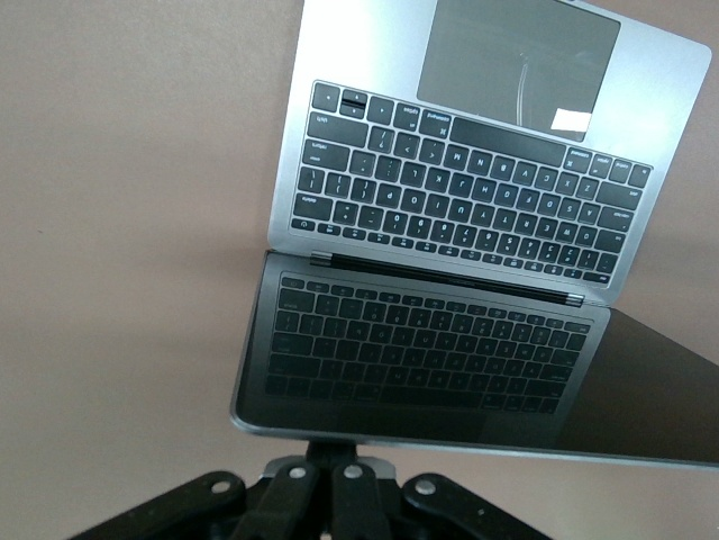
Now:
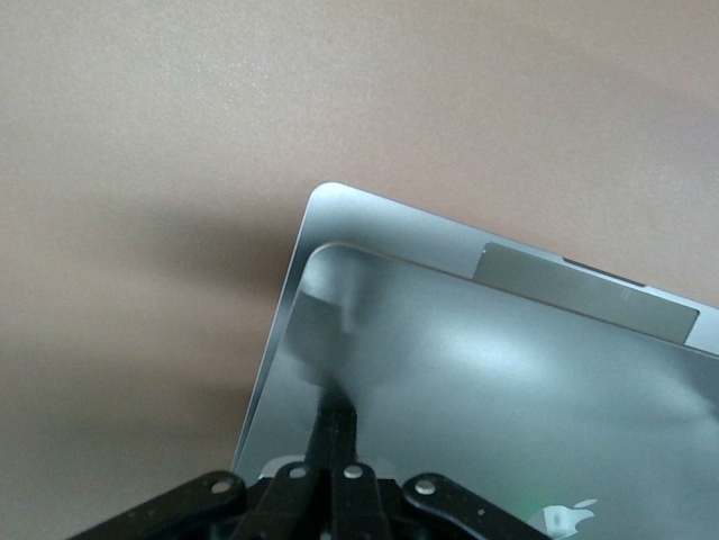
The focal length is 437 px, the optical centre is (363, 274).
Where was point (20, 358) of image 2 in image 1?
[127, 73]
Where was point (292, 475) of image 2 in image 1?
on the gripper
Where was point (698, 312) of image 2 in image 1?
[619, 23]
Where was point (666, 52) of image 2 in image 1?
out of view
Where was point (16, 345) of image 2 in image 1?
[124, 63]
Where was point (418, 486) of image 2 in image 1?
on the gripper
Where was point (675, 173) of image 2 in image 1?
out of view
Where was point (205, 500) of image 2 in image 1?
on the gripper
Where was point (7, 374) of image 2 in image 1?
[120, 86]
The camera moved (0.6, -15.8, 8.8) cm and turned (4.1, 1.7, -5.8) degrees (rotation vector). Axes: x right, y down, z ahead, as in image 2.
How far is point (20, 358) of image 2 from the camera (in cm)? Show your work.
Match in image 1: (127, 73)
Lens distortion: small
With the camera's turn undone = (127, 73) rotated by (-4.1, -1.7, 5.8) degrees = (138, 84)
Parallax in y = 84 - 358 = -274 px
Pixels from centre = 84 - 274 = -190 px
Depth = (focal length × move down - pixels from centre × move ahead) / parallax = (437 × (-15.8) - (-190) × 8.8) / (-274) = (-6904.6 - (-1672)) / (-274) = -5232.6 / (-274) = 19.1 cm
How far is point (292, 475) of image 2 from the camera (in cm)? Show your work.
Match in image 1: it moves with the camera, so can't triangulate
Estimated depth ≈ 11.6 cm
